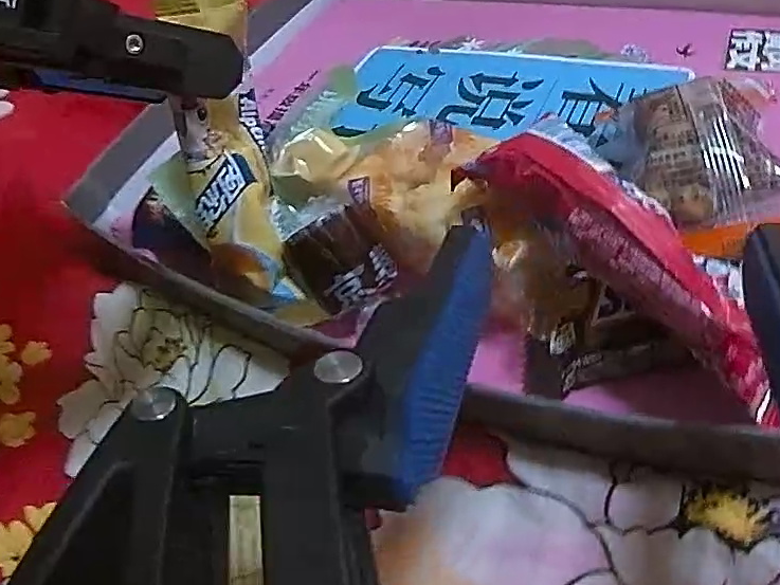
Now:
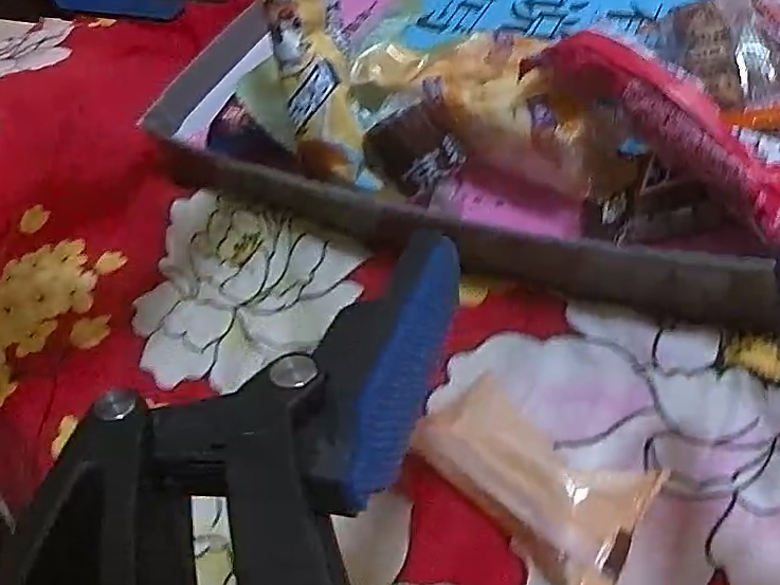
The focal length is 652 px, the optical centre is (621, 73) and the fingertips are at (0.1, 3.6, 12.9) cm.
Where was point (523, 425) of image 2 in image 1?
[459, 581]
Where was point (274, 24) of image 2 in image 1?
[179, 114]
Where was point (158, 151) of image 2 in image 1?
[81, 236]
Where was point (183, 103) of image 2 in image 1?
[107, 184]
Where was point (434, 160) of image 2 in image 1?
[358, 277]
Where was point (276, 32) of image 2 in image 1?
[181, 122]
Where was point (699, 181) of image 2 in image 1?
[657, 320]
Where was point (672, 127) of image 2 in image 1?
[626, 261]
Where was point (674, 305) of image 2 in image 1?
[630, 452]
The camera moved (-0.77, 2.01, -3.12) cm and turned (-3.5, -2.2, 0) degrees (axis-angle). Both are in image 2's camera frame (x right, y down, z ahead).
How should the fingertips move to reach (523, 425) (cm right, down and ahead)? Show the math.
In image 1: (459, 581)
Lens distortion: too large to triangulate
Depth ≈ 15.2 cm
Right of the camera ≈ -2.6 cm
Down from the camera ≈ 9.3 cm
From the fingertips = (right, down, depth) - fingertips = (-2.6, 9.3, 15.2) - (0.1, 3.6, 12.9) = (-2.7, 5.7, 2.3) cm
Between the fingers? no
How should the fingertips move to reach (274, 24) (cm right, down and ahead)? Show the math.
In image 1: (179, 114)
Lens distortion: too large to triangulate
Depth ≈ 19.5 cm
Right of the camera ≈ -11.6 cm
Down from the camera ≈ -1.6 cm
From the fingertips = (right, down, depth) - fingertips = (-11.6, -1.6, 19.5) - (0.1, 3.6, 12.9) = (-11.7, -5.2, 6.6) cm
Between the fingers? no
